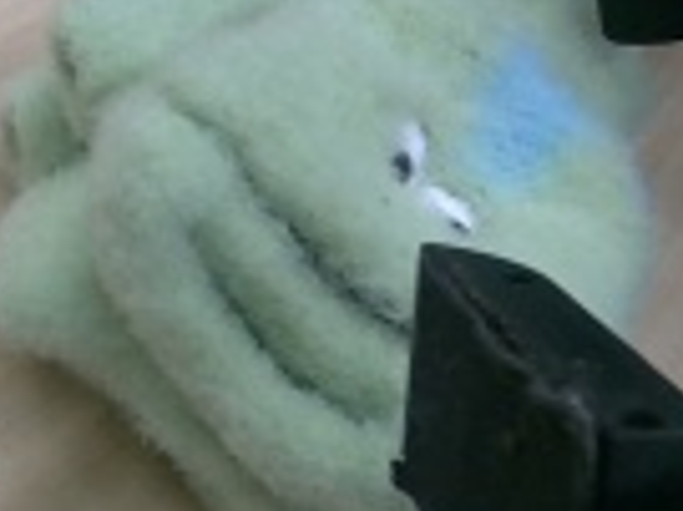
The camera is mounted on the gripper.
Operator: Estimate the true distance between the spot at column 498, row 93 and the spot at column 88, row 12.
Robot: ~57 mm.
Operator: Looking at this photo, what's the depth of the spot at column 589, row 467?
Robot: ~74 mm.
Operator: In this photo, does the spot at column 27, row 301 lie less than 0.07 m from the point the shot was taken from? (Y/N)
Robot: N.
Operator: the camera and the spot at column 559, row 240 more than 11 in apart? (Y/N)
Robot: N.
